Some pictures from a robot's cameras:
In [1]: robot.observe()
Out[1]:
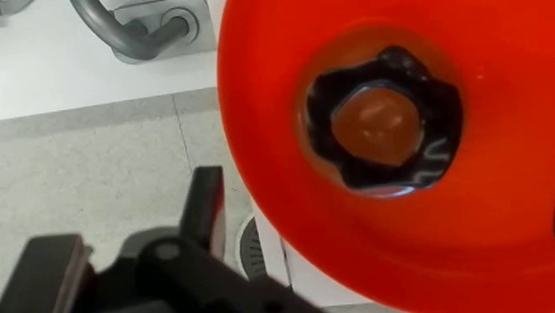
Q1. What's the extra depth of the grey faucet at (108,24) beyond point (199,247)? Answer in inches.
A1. About 13.4 in.

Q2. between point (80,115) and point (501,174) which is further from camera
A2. Point (80,115).

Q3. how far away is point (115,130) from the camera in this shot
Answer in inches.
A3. About 45.5 in.

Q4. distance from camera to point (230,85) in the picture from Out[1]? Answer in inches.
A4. About 8.7 in.

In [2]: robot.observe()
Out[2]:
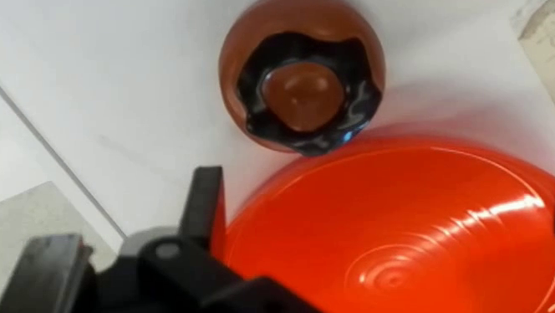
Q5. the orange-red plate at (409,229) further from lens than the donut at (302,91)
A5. Yes.

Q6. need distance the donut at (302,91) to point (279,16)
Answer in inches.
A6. About 1.1 in.

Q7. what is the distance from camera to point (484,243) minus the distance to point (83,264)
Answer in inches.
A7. About 6.6 in.

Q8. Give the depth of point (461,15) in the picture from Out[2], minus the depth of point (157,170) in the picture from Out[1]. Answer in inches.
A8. -37.4 in.

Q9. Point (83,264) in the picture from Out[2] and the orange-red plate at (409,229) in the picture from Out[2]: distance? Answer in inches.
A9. About 7.6 in.

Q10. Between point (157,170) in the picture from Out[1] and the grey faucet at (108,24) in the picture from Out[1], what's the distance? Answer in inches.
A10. About 28.7 in.

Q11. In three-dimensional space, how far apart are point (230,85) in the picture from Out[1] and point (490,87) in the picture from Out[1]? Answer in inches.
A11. About 3.7 in.

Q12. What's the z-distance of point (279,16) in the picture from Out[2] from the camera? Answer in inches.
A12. About 8.0 in.

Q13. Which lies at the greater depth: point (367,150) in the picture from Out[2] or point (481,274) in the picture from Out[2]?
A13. Point (481,274) in the picture from Out[2].

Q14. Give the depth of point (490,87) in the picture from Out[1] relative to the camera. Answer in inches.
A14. About 8.8 in.

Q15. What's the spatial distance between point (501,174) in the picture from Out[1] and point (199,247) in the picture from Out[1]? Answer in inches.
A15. About 6.0 in.

